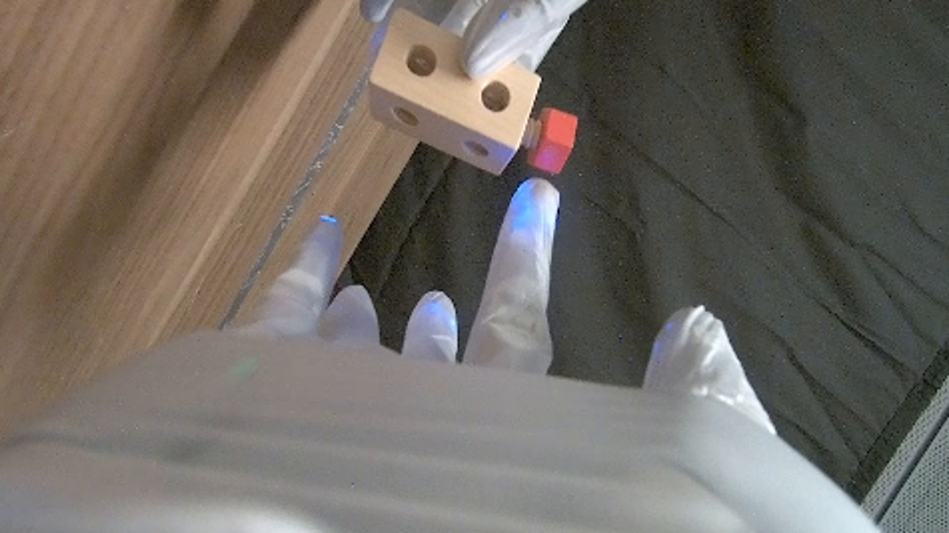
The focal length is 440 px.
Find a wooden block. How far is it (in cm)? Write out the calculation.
Position in the image: (462, 114)
Endpoints: (377, 59), (524, 126)
Size in pixels = sqrt((524 - 377)^2 + (126 - 59)^2) = 162 px
Physical size ≈ 5.9 cm
Distance from the camera = focal length * physical size / size in pixels = 440 * 5.9 / 162 = 16.0 cm
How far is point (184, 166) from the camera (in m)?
0.241
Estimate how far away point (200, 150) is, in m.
0.244
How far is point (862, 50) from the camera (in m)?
0.624
